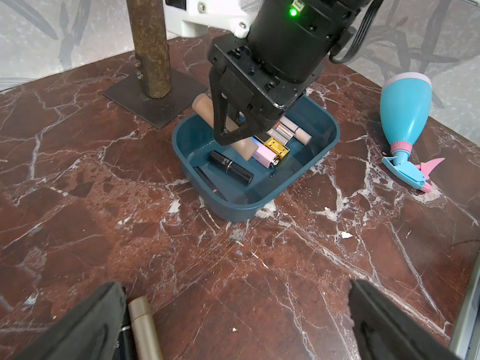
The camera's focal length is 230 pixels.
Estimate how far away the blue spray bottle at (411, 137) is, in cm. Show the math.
Actual size: about 21.0 cm
Edges: (409, 72), (414, 187)
Apparent size = sqrt((414 - 409)^2 + (187 - 72)^2) = 115 px
Distance = focal length * actual size / apparent size = 230 * 21.0 / 115 = 42.0 cm
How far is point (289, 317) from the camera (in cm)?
26.8
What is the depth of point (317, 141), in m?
0.415
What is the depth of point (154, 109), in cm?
43.0
